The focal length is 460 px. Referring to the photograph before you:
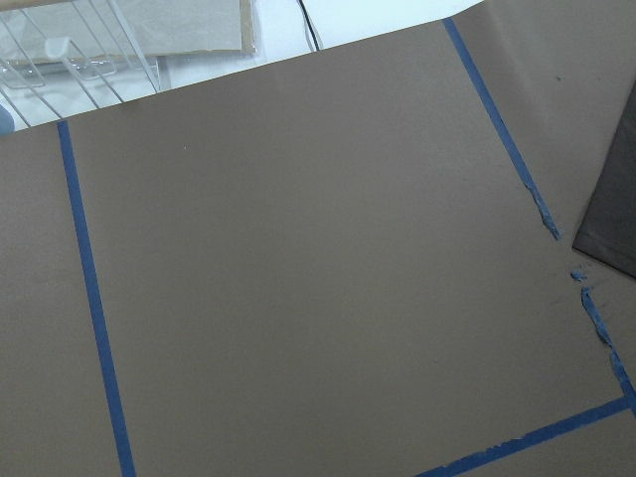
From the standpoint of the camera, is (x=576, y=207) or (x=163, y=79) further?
(x=163, y=79)

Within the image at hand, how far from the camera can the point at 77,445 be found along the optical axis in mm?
363

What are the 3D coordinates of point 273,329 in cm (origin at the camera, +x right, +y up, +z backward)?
(-3.8, -7.5, -39.2)

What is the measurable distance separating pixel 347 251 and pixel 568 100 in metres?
0.273

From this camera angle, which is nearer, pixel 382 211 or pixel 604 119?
pixel 382 211

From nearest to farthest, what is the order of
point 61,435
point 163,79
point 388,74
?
point 61,435
point 388,74
point 163,79

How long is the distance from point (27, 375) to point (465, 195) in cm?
40.9

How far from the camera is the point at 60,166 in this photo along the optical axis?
0.432 meters

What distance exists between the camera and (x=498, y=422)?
1.224ft

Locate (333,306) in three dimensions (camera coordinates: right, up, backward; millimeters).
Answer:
(13, -56, -398)

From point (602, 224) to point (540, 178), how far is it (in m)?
0.069

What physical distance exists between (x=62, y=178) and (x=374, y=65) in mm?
320

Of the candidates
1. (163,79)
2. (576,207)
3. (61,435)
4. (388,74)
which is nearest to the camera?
(61,435)

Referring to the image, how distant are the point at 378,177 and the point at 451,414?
0.707ft

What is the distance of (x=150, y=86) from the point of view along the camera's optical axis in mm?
552

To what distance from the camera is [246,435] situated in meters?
0.368

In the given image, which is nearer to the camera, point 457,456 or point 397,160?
point 457,456

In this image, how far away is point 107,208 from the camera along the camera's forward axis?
421mm

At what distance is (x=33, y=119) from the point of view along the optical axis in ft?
1.666

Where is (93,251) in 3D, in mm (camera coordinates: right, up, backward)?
(-199, -9, -409)

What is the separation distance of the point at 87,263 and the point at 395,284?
10.63 inches

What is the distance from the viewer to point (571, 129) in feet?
1.478

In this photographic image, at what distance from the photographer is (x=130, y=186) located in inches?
16.82
